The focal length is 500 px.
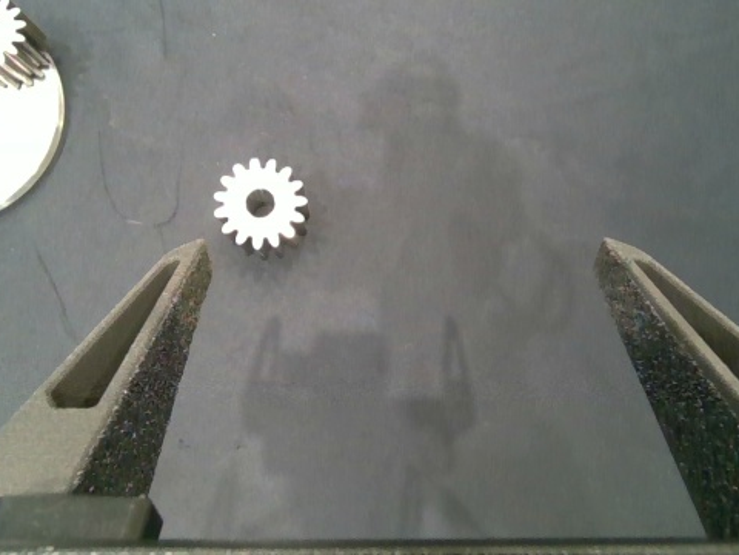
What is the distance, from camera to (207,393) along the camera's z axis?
285mm

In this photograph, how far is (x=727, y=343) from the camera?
0.09 m

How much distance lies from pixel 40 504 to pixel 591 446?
30.1 cm

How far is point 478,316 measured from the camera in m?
0.30

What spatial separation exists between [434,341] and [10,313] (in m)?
0.25

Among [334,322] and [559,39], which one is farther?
[559,39]

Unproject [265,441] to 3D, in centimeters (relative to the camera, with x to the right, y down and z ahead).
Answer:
(-6.0, 9.4, 28.4)

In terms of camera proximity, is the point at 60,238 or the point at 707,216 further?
the point at 707,216

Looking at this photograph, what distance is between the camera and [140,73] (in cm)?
30.2

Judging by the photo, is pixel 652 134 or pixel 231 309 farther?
pixel 652 134

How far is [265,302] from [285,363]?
0.04 metres

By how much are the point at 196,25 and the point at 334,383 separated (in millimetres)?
236

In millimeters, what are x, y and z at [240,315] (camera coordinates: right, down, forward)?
(-75, 22, 291)

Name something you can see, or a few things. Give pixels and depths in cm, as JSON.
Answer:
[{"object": "larger gear", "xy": [260, 204], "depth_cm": 28.7}]

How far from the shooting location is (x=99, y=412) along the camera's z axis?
0.07 meters

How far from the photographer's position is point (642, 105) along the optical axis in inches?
12.75

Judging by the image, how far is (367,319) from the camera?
29.6 cm

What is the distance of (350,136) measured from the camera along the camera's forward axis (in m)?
0.31
